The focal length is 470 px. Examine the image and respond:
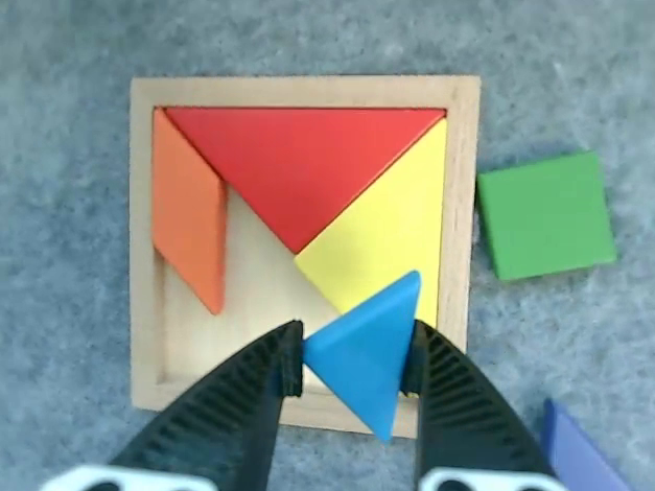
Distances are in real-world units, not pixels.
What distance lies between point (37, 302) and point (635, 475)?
0.232 m

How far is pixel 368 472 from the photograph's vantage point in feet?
0.569

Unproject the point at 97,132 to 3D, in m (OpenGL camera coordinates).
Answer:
(-0.088, 0.044, -0.184)

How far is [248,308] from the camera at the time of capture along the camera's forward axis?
176 mm

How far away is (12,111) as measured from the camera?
190mm

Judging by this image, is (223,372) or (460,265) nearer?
(223,372)

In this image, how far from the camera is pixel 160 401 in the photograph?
179 millimetres

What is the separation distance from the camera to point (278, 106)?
0.526 feet

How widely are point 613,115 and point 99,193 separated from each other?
0.607 feet

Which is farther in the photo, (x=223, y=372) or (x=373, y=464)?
(x=373, y=464)

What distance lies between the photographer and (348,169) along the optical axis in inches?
6.18

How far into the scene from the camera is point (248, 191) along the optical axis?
0.536ft

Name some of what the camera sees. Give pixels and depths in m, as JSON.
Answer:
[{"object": "blue triangle", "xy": [368, 335], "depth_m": 0.113}, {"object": "red triangle", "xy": [306, 165], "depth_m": 0.159}, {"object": "tray wall", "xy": [462, 206], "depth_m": 0.152}, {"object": "yellow triangle", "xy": [383, 253], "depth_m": 0.157}, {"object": "green square", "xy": [544, 215], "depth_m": 0.147}, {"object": "orange parallelogram", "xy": [191, 220], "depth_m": 0.169}]

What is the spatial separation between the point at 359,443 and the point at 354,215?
85 millimetres

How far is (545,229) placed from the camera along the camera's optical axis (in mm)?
147

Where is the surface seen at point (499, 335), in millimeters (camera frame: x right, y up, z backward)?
(59, -31, -161)

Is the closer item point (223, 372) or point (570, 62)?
point (223, 372)

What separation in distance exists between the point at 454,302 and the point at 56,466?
0.579 feet
